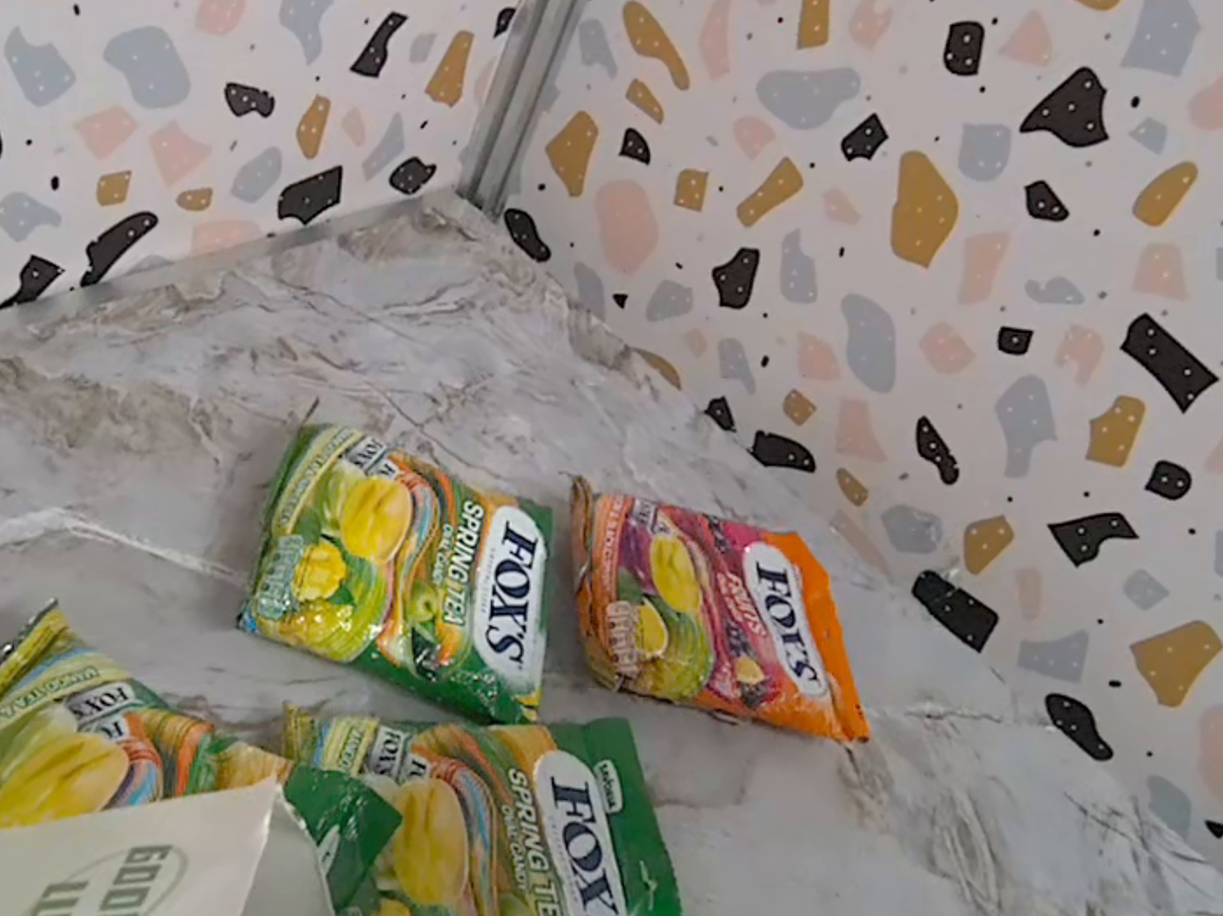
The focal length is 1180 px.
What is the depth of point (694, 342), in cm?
84.4
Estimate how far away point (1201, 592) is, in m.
0.690
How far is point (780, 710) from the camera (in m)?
0.592
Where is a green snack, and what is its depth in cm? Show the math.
Position in the image: (403, 570)
Edges: (267, 515), (544, 624)
Size in pixels = sqrt((544 - 267)**2 + (624 - 515)**2) = 298 px
Physical size ~ 14.1 cm
Distance from the camera = focal length * physical size / size in pixels = 1180 * 14.1 / 298 = 55.8 cm
